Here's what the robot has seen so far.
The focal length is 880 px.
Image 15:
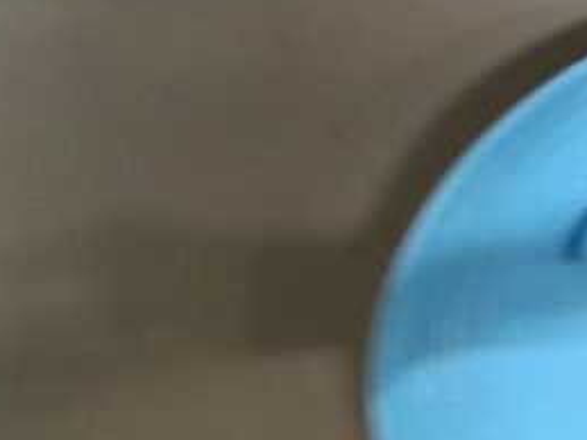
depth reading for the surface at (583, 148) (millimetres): 200
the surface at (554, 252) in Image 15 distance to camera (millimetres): 214
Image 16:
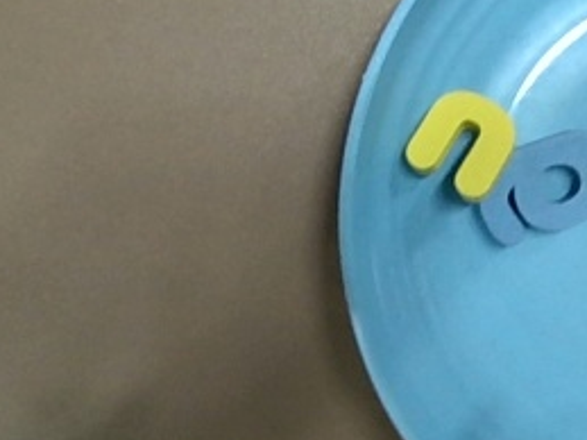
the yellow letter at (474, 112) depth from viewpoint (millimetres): 211
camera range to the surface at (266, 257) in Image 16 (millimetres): 232
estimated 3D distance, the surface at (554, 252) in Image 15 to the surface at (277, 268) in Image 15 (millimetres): 72
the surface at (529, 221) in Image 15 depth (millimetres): 210
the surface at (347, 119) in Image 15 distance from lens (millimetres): 215
